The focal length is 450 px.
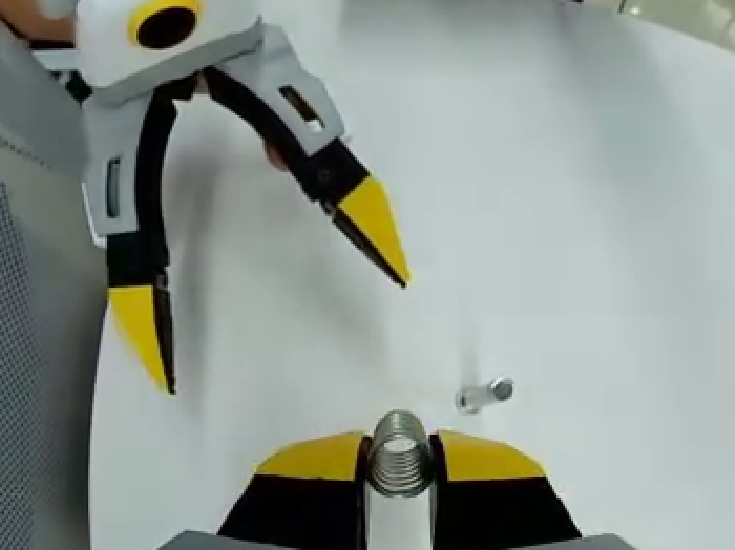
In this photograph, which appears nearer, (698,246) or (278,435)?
(278,435)

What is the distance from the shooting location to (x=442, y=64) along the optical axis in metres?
0.357

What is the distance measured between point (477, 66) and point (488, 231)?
0.561 ft

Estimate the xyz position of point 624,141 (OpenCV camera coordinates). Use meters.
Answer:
(0.229, -0.116, 0.339)

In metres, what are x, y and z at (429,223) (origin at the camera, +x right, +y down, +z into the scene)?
(0.041, -0.034, 0.294)

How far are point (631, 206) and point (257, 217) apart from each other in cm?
28.5

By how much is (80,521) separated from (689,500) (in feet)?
1.383

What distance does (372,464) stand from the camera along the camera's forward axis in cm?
10.9

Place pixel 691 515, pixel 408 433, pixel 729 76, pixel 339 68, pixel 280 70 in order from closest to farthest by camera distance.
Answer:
pixel 408 433, pixel 280 70, pixel 691 515, pixel 339 68, pixel 729 76

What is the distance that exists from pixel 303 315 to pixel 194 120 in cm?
18.3

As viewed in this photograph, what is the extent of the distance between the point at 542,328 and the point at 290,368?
0.158 m

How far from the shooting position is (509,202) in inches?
11.97

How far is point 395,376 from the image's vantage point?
25.3 centimetres

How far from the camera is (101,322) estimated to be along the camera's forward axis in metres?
0.299

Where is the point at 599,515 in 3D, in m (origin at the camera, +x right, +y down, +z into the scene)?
(0.141, 0.153, 0.221)

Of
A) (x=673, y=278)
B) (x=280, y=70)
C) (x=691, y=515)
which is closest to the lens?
(x=280, y=70)

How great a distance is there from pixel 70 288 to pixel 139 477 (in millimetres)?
143

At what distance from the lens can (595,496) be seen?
8.93 inches

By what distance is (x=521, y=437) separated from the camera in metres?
0.241

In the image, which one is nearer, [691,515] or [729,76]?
[691,515]

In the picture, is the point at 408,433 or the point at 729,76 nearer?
the point at 408,433

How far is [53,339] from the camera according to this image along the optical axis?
9.83 inches

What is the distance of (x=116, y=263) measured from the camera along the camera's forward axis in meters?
0.162
